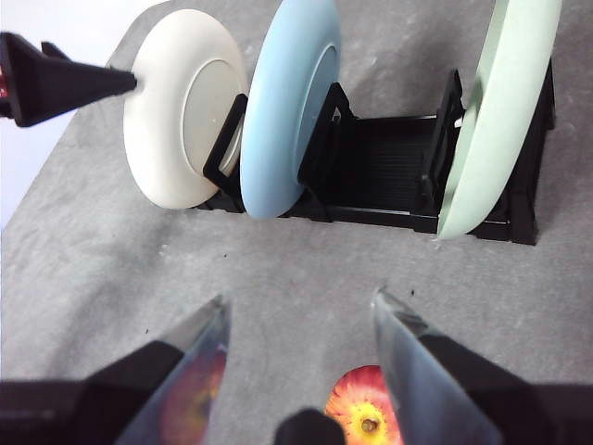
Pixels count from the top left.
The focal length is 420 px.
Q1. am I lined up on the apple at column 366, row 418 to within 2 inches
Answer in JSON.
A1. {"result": false}

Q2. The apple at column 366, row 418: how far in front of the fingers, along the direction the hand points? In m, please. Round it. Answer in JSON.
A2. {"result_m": 0.08}

